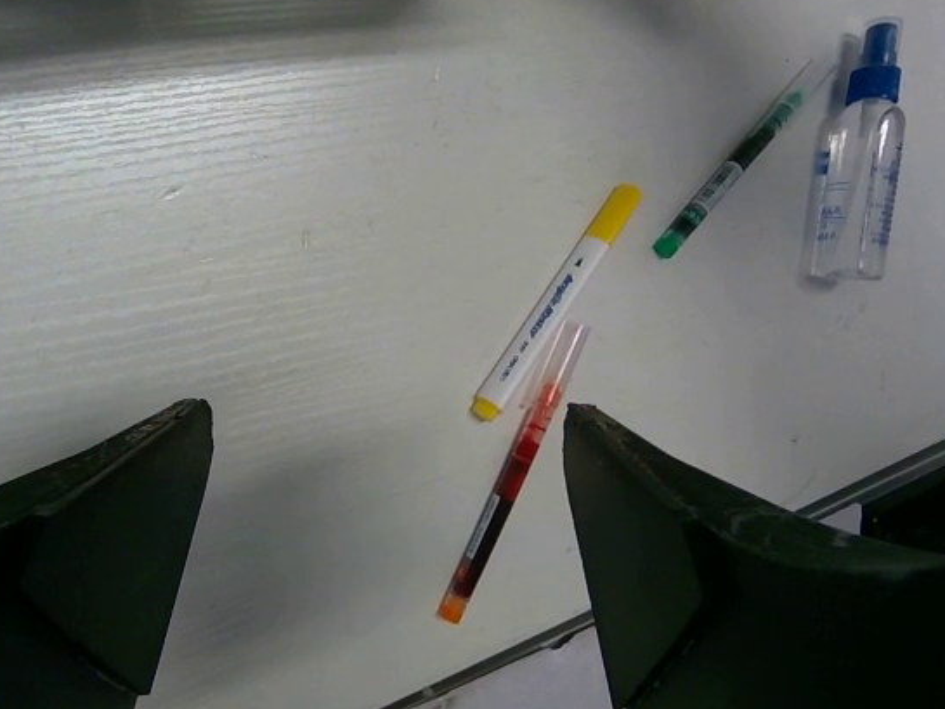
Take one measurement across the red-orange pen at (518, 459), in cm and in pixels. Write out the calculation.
Actual size ~ 14.1 cm
Opposite edges: (447, 621), (577, 326)
Apparent size = sqrt((577 - 447)**2 + (621 - 326)**2) = 322 px
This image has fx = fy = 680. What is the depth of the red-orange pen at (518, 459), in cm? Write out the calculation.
Depth = focal length * actual size / apparent size = 680 * 14.1 / 322 = 29.8 cm
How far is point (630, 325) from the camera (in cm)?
31.8
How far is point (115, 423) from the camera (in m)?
0.232
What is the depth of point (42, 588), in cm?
8.3
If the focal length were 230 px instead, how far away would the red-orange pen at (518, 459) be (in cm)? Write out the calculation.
Depth = focal length * actual size / apparent size = 230 * 14.1 / 322 = 10.1 cm
